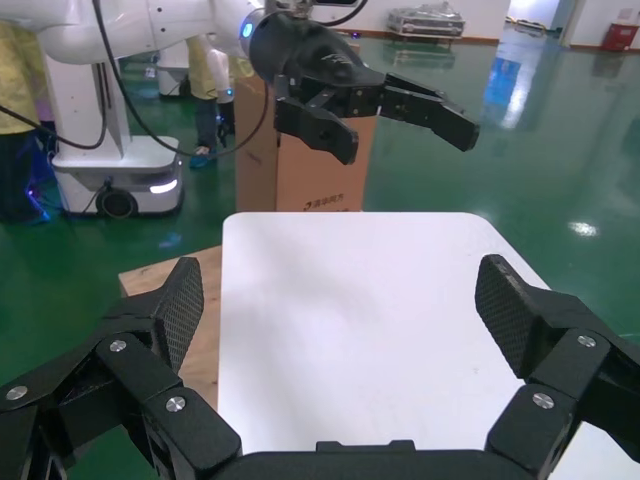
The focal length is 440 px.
Q: Of the two, the surface at (507, 295) and the surface at (625, 349), which one is farther back?
A: The surface at (507, 295)
Q: In this picture, how far from the camera is the surface at (546, 410)? No need to be exact.
A: ~3in
Q: Compare the surface at (624, 424) with the surface at (522, 332): which one is closer to the camera?
A: The surface at (624, 424)
